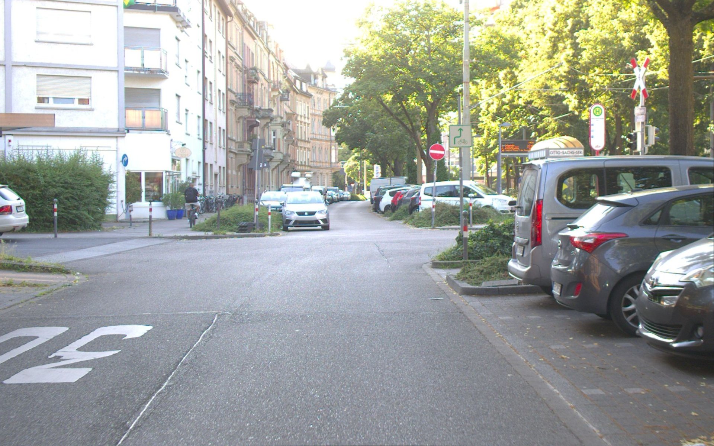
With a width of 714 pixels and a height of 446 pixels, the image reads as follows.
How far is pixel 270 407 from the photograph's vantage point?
29.7ft

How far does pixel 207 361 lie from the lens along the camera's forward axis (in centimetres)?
1140

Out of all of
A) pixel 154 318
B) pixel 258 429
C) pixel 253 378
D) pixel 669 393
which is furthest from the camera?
pixel 154 318

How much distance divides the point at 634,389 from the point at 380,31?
61.9 meters

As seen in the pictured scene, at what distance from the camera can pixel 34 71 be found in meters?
55.6

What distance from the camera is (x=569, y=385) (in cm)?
1013

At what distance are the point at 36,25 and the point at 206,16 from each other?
68.5 ft

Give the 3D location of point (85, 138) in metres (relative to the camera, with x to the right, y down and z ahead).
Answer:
(-12.01, -3.56, 56.87)

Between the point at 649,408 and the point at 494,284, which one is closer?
the point at 649,408

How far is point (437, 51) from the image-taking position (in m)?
74.8

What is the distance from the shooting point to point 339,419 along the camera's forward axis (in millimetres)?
8590

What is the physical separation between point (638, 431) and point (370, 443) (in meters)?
1.74

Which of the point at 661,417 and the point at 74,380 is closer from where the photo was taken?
the point at 661,417

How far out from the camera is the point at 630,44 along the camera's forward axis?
61677 mm

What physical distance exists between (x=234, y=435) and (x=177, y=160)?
180ft

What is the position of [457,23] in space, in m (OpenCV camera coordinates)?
(5.41, -10.18, 66.94)

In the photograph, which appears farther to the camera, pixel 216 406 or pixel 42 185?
pixel 42 185

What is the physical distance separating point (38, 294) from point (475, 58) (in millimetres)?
42045

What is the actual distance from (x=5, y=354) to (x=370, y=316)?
4.44 meters

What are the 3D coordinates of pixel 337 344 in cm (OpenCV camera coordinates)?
(-17, 122, 1242)

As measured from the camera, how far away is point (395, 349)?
12.1m

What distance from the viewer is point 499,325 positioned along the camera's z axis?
46.2 feet

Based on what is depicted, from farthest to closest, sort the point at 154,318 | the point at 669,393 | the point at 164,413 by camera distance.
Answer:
the point at 154,318, the point at 669,393, the point at 164,413
